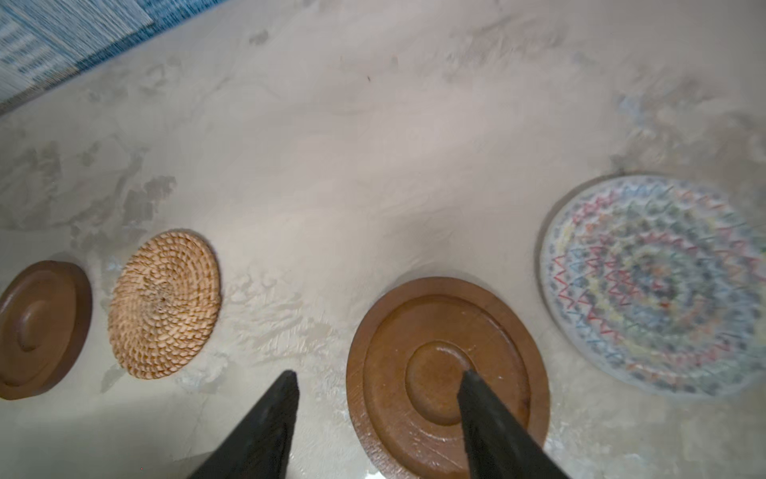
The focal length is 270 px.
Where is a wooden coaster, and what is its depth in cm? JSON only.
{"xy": [440, 328], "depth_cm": 15.9}
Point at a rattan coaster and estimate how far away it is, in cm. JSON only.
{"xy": [166, 301], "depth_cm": 21.3}
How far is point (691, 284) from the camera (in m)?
0.14
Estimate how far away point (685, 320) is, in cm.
13.8
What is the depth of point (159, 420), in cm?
19.7
